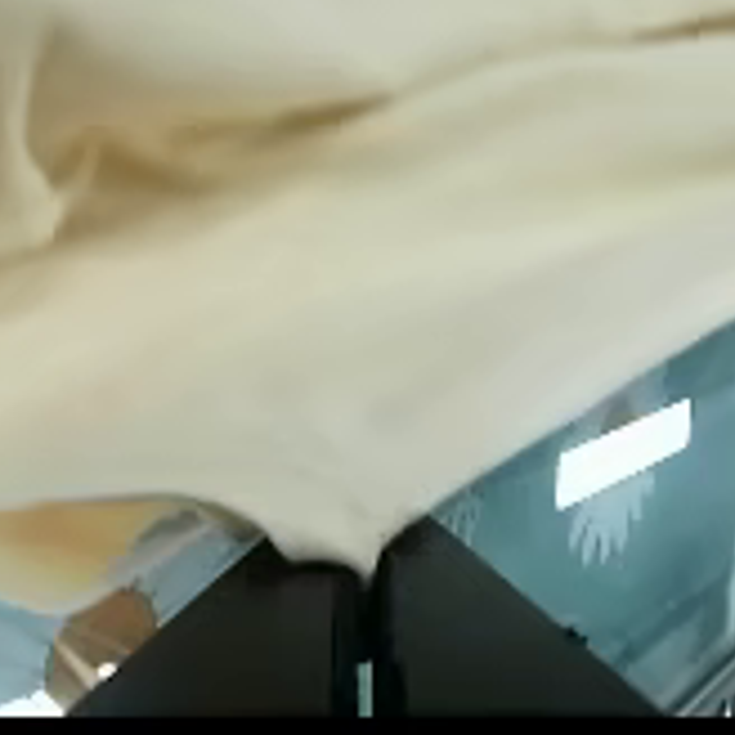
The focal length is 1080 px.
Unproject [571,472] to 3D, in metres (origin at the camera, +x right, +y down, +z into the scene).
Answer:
(0.095, 0.049, 0.500)

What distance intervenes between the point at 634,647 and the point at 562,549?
0.394ft

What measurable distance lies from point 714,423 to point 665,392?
3.30 inches

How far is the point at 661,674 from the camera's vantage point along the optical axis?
0.622m

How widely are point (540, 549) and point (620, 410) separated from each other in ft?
0.296

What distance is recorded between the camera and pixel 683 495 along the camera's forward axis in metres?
0.614

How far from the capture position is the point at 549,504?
1.597 ft

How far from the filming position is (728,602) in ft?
2.289

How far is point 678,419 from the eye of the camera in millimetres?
593

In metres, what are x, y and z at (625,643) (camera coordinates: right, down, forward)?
(0.138, 0.148, 0.575)

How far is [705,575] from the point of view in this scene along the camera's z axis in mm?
660

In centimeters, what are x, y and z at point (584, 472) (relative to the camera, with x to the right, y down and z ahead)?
(10.3, 5.0, 51.1)

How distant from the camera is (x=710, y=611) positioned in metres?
0.674

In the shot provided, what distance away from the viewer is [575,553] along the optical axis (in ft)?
1.689

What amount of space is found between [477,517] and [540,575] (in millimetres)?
69

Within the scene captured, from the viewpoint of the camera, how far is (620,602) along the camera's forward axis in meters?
0.565

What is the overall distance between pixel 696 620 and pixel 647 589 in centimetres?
9.2
